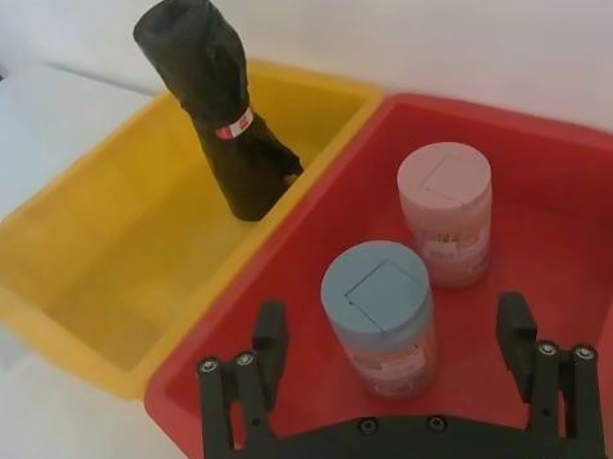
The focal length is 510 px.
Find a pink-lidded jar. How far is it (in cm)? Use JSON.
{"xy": [444, 212], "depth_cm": 25.5}
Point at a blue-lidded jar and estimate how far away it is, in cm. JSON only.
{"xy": [378, 310], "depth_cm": 21.7}
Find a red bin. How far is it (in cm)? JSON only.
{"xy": [563, 278], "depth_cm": 30.2}
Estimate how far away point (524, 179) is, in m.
0.326
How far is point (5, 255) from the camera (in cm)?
32.4
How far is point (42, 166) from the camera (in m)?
0.483
